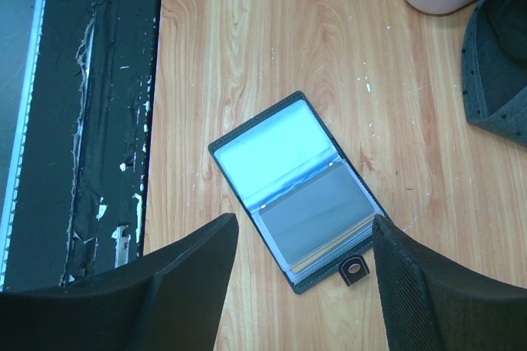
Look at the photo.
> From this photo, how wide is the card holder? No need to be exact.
98mm
